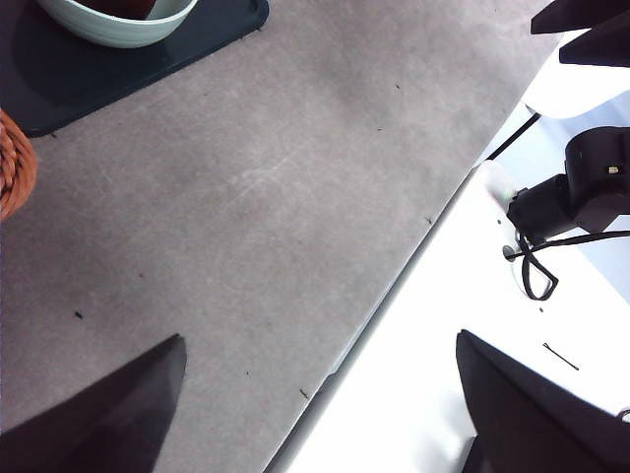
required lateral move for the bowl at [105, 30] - left
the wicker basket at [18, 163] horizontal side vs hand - left
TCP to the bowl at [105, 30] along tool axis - 8 inches
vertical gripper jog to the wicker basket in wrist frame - 1 inch up
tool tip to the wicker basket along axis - 5 inches
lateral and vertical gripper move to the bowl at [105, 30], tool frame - left: 6 inches / up: 4 inches
